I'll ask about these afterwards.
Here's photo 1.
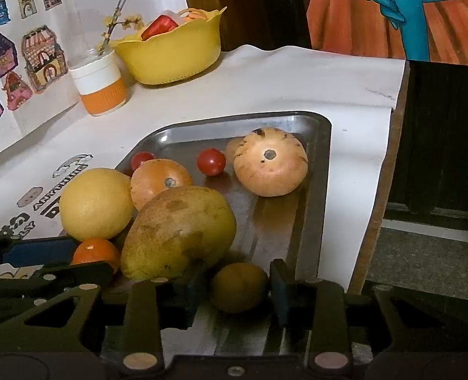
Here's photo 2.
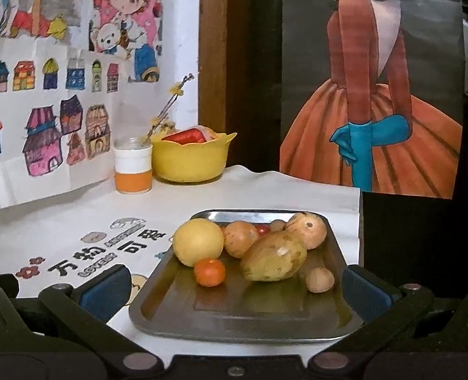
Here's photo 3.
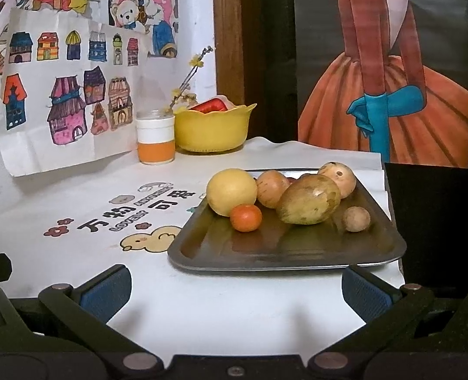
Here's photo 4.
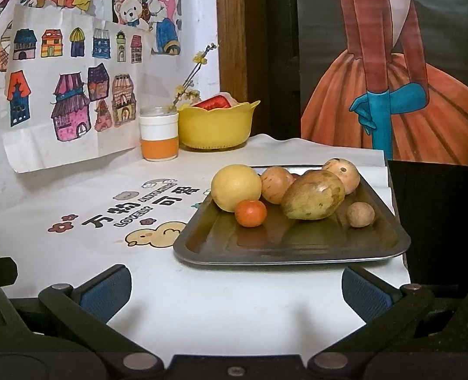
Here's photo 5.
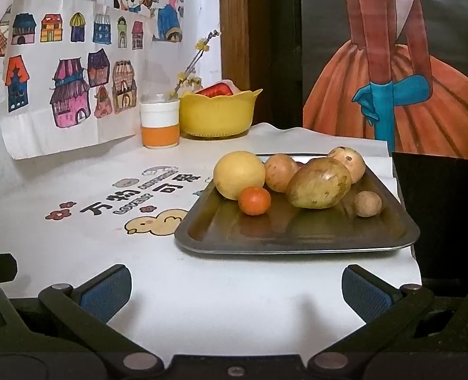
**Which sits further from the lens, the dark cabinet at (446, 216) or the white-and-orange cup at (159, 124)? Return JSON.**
{"result": "dark cabinet"}

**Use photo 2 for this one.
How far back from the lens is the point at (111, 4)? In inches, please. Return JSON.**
{"result_in": 22}

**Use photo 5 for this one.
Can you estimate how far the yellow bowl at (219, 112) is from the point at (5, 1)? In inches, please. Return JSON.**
{"result_in": 18}

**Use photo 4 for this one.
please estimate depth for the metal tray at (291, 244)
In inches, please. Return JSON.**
{"result_in": 12}

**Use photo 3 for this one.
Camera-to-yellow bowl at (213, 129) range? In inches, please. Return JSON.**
{"result_in": 27}

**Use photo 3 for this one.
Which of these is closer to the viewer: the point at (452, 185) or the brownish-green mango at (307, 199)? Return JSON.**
{"result": "brownish-green mango at (307, 199)"}

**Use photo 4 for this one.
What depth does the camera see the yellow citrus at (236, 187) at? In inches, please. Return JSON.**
{"result_in": 14}

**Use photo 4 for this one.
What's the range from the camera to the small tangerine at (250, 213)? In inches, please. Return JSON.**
{"result_in": 13}

